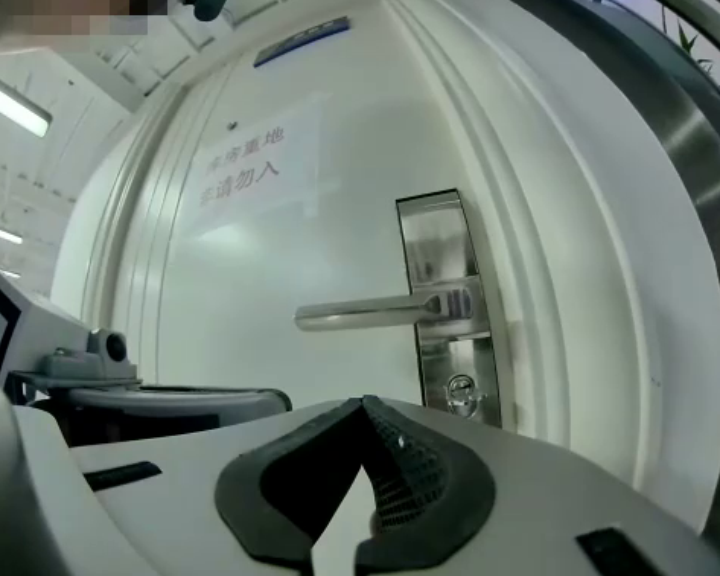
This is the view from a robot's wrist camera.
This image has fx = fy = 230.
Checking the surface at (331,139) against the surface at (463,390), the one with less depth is the surface at (463,390).
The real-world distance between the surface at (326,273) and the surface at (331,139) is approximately 8.1 inches.
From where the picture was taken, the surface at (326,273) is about 9.9 inches away.
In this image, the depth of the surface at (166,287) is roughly 13.1 inches.
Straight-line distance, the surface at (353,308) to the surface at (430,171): 7.4 inches.
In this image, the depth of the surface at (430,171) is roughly 9.6 inches.
